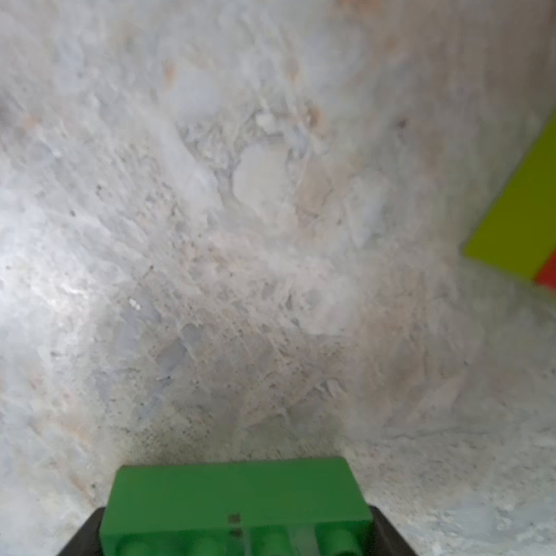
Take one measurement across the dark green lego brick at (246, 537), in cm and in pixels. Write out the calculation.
Actual span ~ 6.1 cm
Edge pixels: (100, 537), (367, 537)
Span in pixels = 367 - 100 = 267 px
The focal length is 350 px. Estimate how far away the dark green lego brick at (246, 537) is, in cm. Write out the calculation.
Depth = focal length * actual span / span in pixels = 350 * 6.1 / 267 = 8.0 cm
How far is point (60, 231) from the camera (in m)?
0.074
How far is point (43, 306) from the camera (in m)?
0.080
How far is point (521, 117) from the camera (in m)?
0.071
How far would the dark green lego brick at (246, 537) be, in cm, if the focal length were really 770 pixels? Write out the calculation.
Depth = focal length * actual span / span in pixels = 770 * 6.1 / 267 = 17.6 cm
